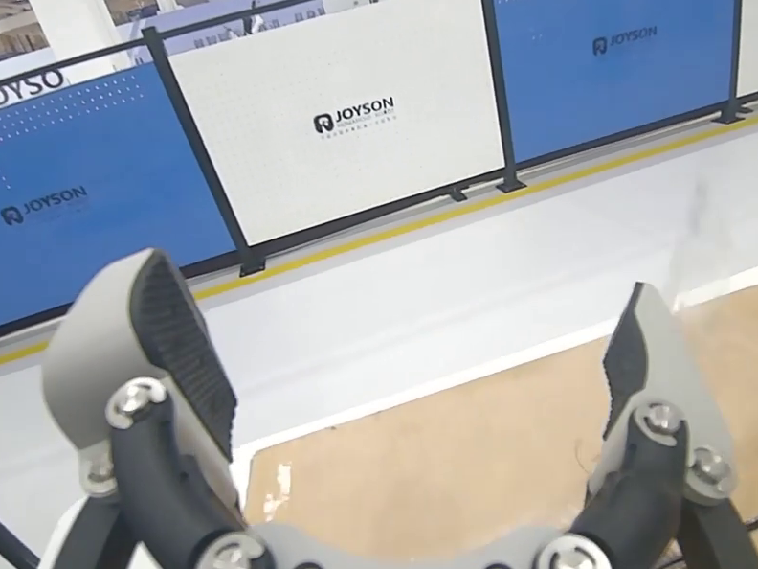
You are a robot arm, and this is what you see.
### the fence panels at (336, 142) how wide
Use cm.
98.0 cm.

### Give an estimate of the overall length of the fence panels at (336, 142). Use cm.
148.6 cm.

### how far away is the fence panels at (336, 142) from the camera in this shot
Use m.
2.342 m.

